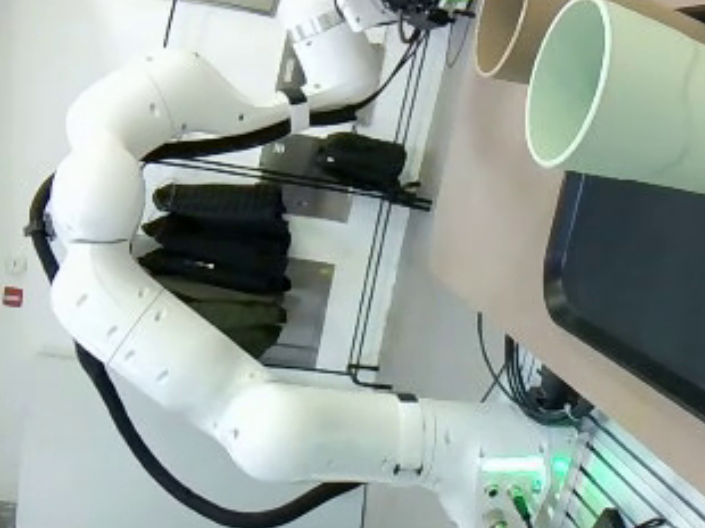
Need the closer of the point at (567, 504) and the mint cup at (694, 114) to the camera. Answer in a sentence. The point at (567, 504) and the mint cup at (694, 114) differ in depth, and the closer of them is the mint cup at (694, 114).
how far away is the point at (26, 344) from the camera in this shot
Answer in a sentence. By my estimate, the point at (26, 344) is 4.49 meters from the camera.
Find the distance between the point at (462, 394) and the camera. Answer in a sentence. Looking through the camera, the point at (462, 394) is about 3.27 meters away.
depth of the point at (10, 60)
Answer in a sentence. The point at (10, 60) has a depth from the camera of 4.23 meters.
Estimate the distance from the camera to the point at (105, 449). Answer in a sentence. The camera sees the point at (105, 449) at a depth of 4.42 meters.
